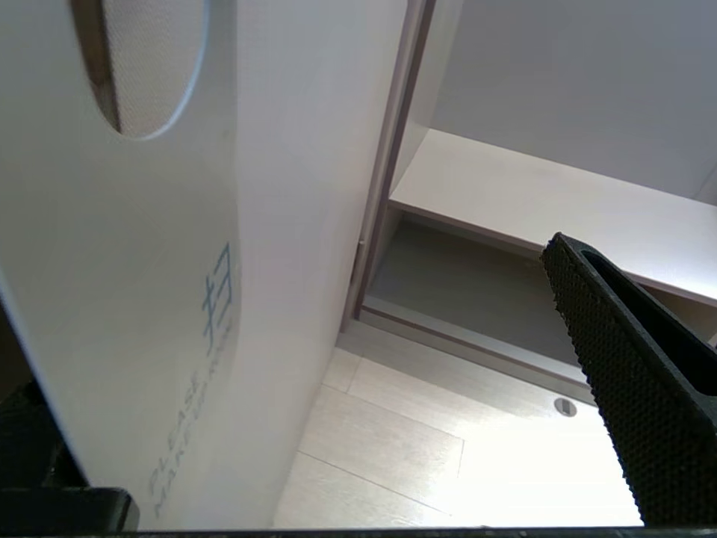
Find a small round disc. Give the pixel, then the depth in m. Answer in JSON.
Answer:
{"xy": [563, 406], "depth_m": 1.254}

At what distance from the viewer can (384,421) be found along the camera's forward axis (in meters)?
1.11

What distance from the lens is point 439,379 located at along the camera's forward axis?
4.057 ft

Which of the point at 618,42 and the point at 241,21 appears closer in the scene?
the point at 241,21

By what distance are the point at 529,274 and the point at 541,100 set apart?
50.9 cm

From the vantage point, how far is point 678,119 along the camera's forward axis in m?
1.26

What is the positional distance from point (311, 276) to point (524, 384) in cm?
85.7

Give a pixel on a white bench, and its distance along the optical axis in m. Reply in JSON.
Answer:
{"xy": [550, 209], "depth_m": 1.191}

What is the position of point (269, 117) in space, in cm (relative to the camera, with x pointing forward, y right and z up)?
(33.5, -6.2, 10.5)

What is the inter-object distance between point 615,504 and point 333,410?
0.64 metres

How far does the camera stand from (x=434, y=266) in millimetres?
1467

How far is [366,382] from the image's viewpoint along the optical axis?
3.884 feet

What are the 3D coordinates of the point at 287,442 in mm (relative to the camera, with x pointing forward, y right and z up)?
(819, -123, -297)

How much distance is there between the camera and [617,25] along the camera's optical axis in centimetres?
119.5

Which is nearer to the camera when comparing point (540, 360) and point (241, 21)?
point (241, 21)

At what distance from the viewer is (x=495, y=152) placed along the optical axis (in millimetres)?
1391

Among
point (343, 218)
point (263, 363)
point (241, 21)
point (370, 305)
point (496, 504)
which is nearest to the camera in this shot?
point (241, 21)

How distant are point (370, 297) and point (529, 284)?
51.3 centimetres

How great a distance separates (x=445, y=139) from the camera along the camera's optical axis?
1.40 m
